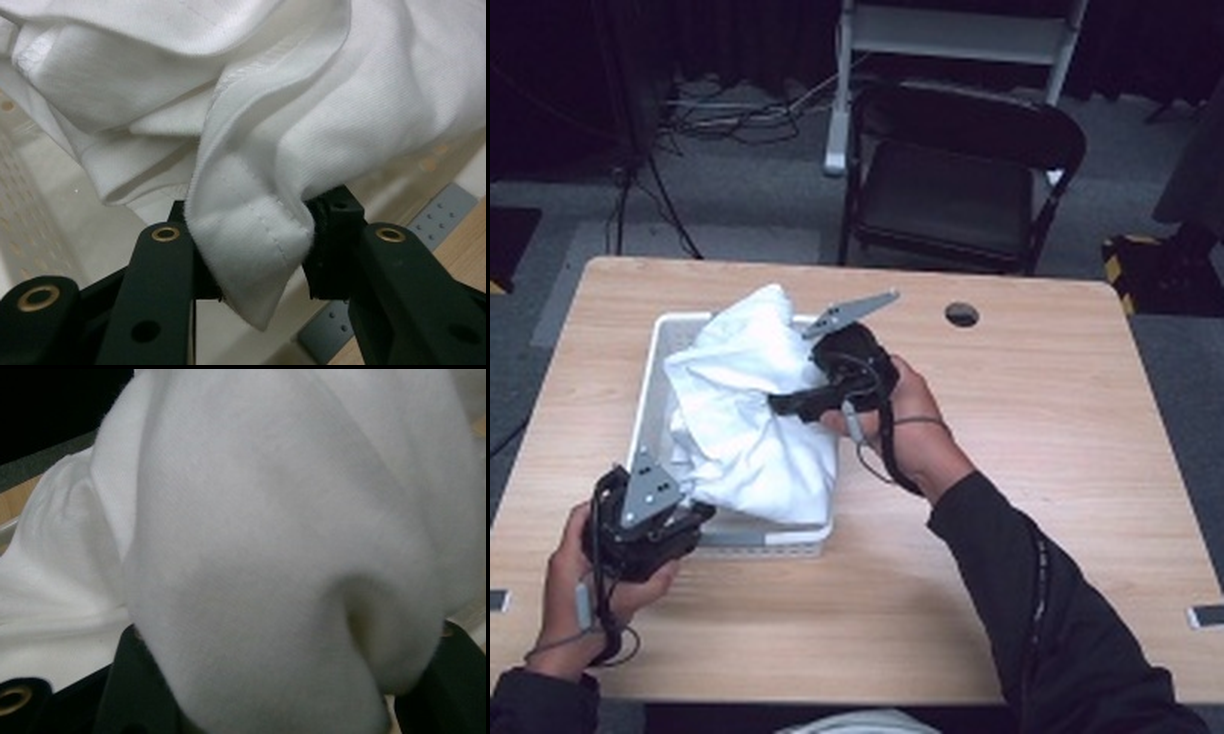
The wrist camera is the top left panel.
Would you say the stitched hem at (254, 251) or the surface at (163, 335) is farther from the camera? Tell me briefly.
It would be the stitched hem at (254, 251).

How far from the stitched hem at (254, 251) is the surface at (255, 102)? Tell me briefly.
0.033 meters

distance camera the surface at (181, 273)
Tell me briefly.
0.061 meters.

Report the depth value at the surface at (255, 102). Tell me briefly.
It's 0.073 meters away.

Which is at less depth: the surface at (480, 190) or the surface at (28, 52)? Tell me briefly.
Looks like the surface at (28, 52).

